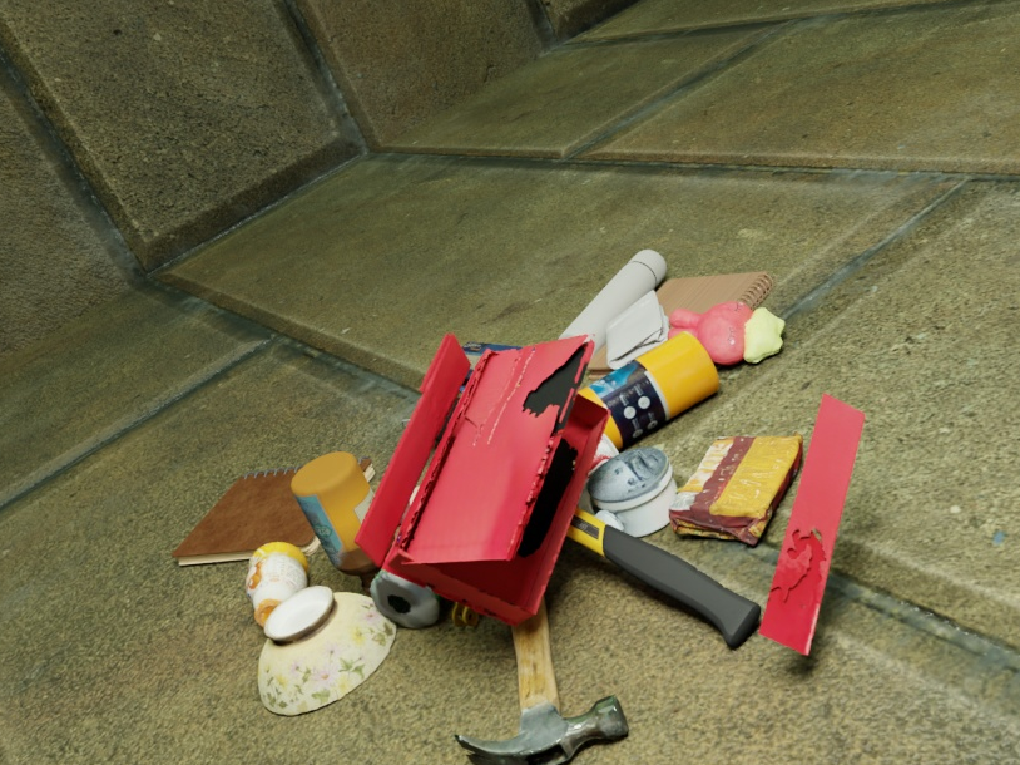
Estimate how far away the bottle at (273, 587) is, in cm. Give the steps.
Edge pixels: (263, 544), (263, 627)
Actual span ~ 8.7 cm
Span in pixels = 627 - 544 = 83 px
Focal length ~ 1150 px
Depth = focal length * actual span / span in pixels = 1150 * 8.7 / 83 = 120.5 cm
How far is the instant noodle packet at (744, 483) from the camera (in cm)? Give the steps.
Edge pixels: (674, 531), (801, 438)
Actual span ~ 14.5 cm
Span in pixels = sqrt((801 - 674)**2 + (531 - 438)**2) = 157 px
Depth = focal length * actual span / span in pixels = 1150 * 14.5 / 157 = 106.2 cm
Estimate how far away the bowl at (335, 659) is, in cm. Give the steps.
Edge pixels: (261, 651), (389, 651)
Actual span ~ 12.3 cm
Span in pixels = 389 - 261 = 128 px
Depth = focal length * actual span / span in pixels = 1150 * 12.3 / 128 = 110.5 cm
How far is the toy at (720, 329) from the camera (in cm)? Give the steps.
Edge pixels: (670, 334), (784, 329)
Actual span ~ 12.9 cm
Span in pixels = sqrt((784 - 670)**2 + (334 - 329)**2) = 114 px
Depth = focal length * actual span / span in pixels = 1150 * 12.9 / 114 = 130.1 cm
